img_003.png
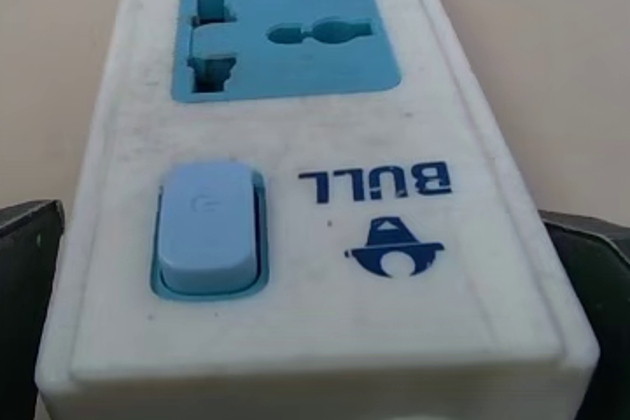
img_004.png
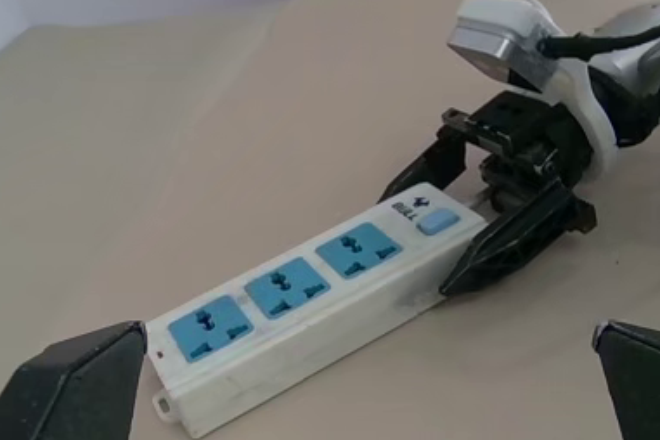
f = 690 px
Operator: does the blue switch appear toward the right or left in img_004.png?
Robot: right
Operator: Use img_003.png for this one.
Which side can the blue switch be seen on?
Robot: left
